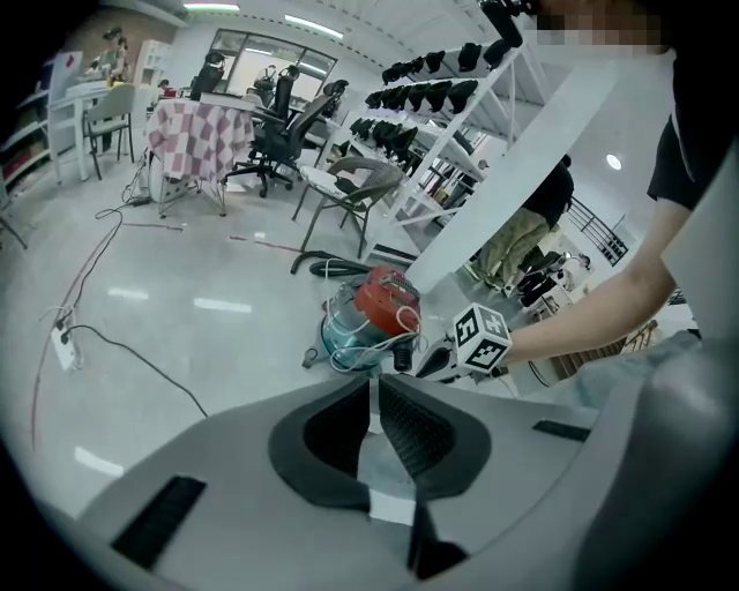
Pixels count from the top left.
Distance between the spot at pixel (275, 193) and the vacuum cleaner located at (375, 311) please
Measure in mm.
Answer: around 1552 millimetres
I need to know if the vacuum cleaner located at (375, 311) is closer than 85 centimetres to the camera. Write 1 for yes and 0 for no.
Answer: 1
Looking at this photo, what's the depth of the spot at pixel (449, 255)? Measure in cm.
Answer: around 127.4 centimetres
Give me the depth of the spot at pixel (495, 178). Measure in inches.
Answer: around 35.0 inches
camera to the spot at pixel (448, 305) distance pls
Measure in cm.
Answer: around 135.0 centimetres
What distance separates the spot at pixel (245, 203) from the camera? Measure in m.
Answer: around 1.054 metres
